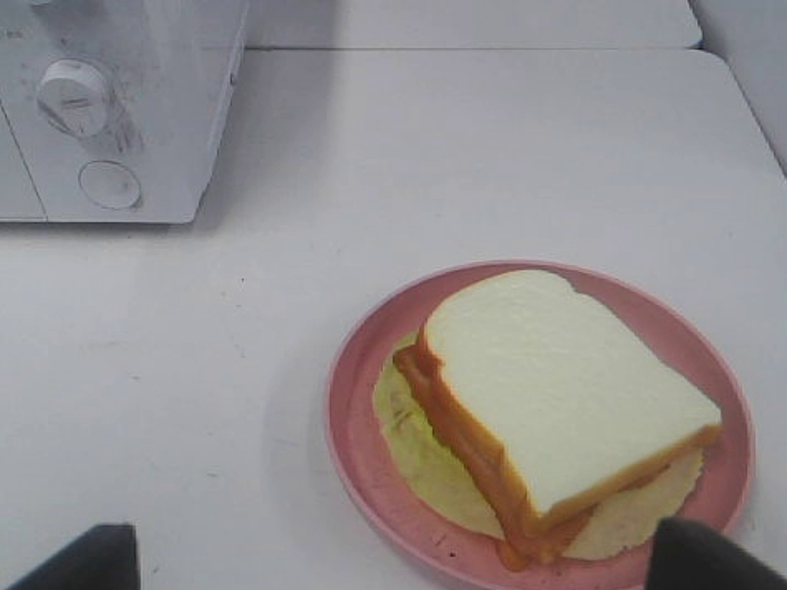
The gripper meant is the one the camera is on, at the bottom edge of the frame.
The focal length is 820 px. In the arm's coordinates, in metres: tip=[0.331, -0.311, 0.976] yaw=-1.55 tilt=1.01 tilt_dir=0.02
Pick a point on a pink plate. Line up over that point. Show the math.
Pink plate: pixel (461, 554)
Spot straight below the gripper: below the picture
Gap right in the picture ≈ 0.036 m
Gap up in the picture ≈ 0.113 m
Picture right, in the arm's axes = (cos(yaw), sin(yaw)) = (cos(-1.55), sin(-1.55)) = (0.021, -1.000)
Picture up, in the arm's axes = (-sin(yaw), cos(yaw)) = (1.000, 0.021)
Move = gap right × picture right + gap up × picture up = 0.036 × (0.021, -1.000) + 0.113 × (1.000, 0.021) = (0.114, -0.034) m
Goal = tip + move = (0.331, -0.311) + (0.114, -0.034) = (0.445, -0.345) m
Distance to move = √(0.114² + (-0.034)²) = 0.119 m
Lined up already (within 0.02 m)? 0.119 ≥ 0.02, so no
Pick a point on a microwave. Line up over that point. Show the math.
Microwave: pixel (12, 108)
Spot straight below the gripper: below the picture
Gap right in the picture ≈ -0.203 m
Gap up in the picture ≈ 0.347 m
Picture right, in the arm's axes = (cos(yaw), sin(yaw)) = (cos(-1.55), sin(-1.55)) = (0.021, -1.000)
Picture up, in the arm's axes = (-sin(yaw), cos(yaw)) = (1.000, 0.021)
Move = gap right × picture right + gap up × picture up = -0.203 × (0.021, -1.000) + 0.347 × (1.000, 0.021) = (0.343, 0.210) m
Goal = tip + move = (0.331, -0.311) + (0.343, 0.210) = (0.674, -0.101) m
Distance to move = √(0.343² + 0.210²) = 0.402 m
Lined up already (within 0.02 m)? 0.402 ≥ 0.02, so no
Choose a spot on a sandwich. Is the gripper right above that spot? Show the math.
Sandwich: pixel (570, 430)
Spot straight below the gripper: below the picture
Gap right in the picture ≈ 0.085 m
Gap up in the picture ≈ 0.153 m
Picture right, in the arm's axes = (cos(yaw), sin(yaw)) = (cos(-1.55), sin(-1.55)) = (0.021, -1.000)
Picture up, in the arm's axes = (-sin(yaw), cos(yaw)) = (1.000, 0.021)
Move = gap right × picture right + gap up × picture up = 0.085 × (0.021, -1.000) + 0.153 × (1.000, 0.021) = (0.155, -0.082) m
Goal = tip + move = (0.331, -0.311) + (0.155, -0.082) = (0.486, -0.393) m
Distance to move = √(0.155² + (-0.082)²) = 0.175 m
Lined up (within 0.02 m)? 0.175 ≥ 0.02, so no
